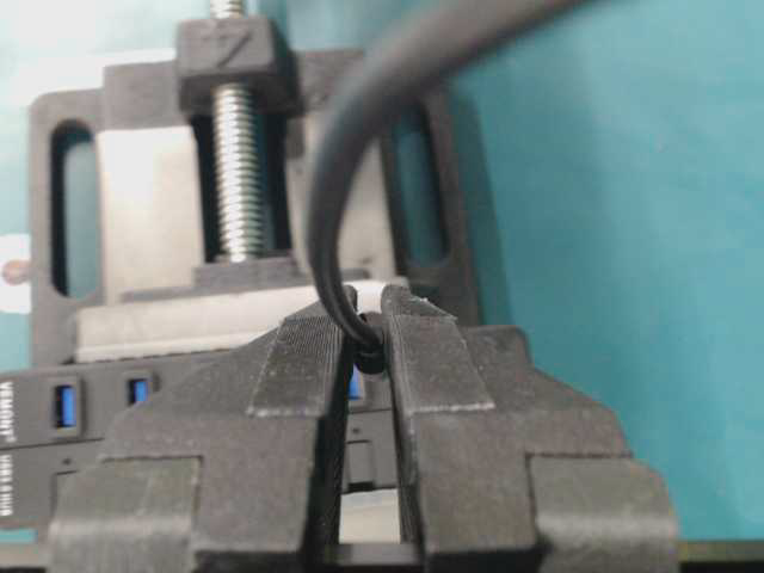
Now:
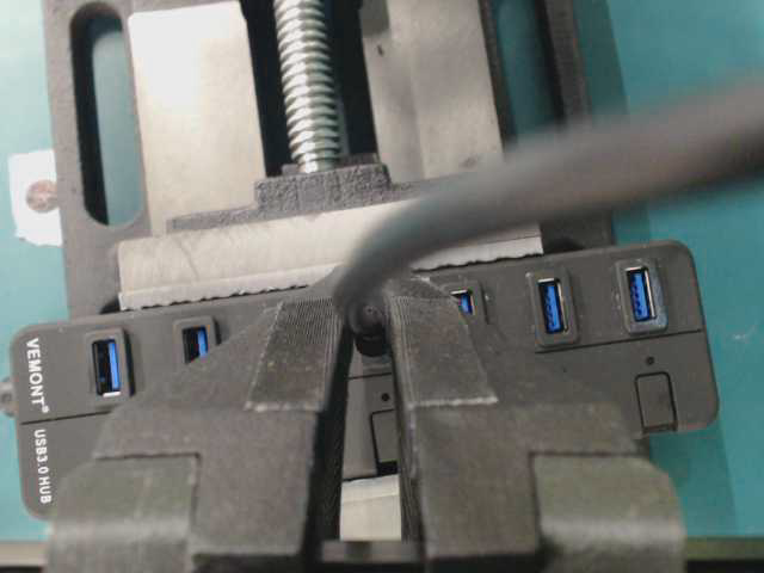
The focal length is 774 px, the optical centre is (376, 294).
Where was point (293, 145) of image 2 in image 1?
[223, 239]
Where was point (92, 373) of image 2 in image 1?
[51, 411]
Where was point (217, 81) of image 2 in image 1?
[169, 188]
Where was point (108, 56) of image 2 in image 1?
[78, 163]
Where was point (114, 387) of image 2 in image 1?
[67, 424]
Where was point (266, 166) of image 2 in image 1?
[202, 256]
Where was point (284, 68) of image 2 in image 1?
[219, 181]
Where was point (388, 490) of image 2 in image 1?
hidden
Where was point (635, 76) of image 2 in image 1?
[503, 200]
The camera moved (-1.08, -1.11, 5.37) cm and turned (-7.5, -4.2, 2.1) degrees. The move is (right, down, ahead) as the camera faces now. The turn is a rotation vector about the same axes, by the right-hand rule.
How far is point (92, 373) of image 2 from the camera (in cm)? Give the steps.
Match in image 1: (51, 411)
Lens distortion: small
With the camera's turn undone = (51, 411) rotated by (7.5, 4.2, -2.1) degrees = (122, 317)
Parallax in y = 317 − 373 = -56 px
Pixels from centre = 317 − 294 = 23 px
Depth = (focal length × move down − pixels from centre × move ahead) / parallax = (774 × (-1.11) − 23 × 5.37) / (-56) = (-859.14 − 123.51) / (-56) = -982.65 / (-56) = 17.5 cm
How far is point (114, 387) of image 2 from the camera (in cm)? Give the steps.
Match in image 1: (67, 424)
Lens distortion: small
With the camera's turn undone = (67, 424) rotated by (7.5, 4.2, -2.1) degrees = (138, 329)
Parallax in y = 329 − 387 = -58 px
Pixels from centre = 329 − 294 = 35 px
Depth = (focal length × move down − pixels from centre × move ahead) / parallax = (774 × (-1.11) − 35 × 5.37) / (-58) = (-859.14 − 187.95) / (-58) = -1047.09 / (-58) = 18.1 cm
